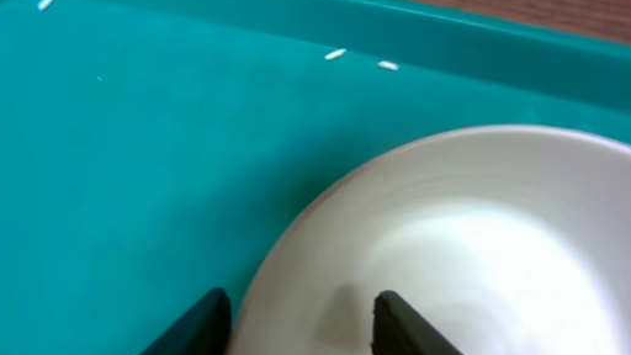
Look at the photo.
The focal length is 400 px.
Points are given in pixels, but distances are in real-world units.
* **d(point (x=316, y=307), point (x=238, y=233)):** 1.7 inches
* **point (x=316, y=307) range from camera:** 4.0 inches
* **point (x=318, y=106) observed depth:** 5.4 inches
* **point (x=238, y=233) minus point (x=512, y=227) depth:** 1.0 inches
